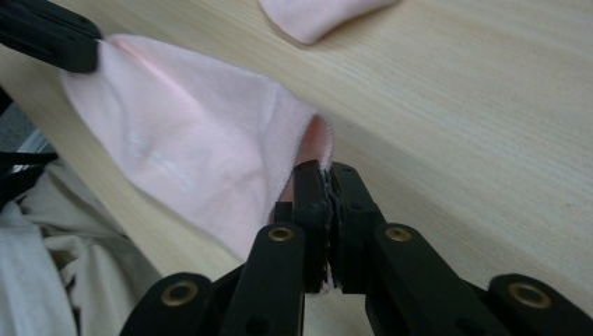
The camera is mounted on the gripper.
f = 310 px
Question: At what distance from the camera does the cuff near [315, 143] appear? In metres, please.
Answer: The depth is 0.105 metres.

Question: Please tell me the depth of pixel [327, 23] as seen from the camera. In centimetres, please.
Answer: 15.2 centimetres, roughly.

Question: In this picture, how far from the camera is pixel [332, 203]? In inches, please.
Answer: The camera is 3.4 inches from pixel [332, 203].

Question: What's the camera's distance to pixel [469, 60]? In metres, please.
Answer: About 0.137 metres from the camera.

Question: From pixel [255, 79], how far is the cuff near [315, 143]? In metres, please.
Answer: approx 0.043 metres

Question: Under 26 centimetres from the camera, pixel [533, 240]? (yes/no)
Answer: yes

